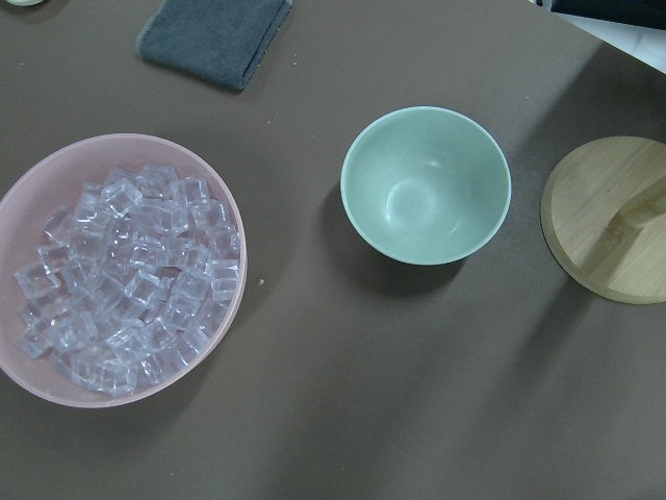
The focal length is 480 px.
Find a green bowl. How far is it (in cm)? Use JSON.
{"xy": [427, 177], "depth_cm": 43.5}
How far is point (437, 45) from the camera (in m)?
0.479
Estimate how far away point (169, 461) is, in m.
0.397
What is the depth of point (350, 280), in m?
0.426
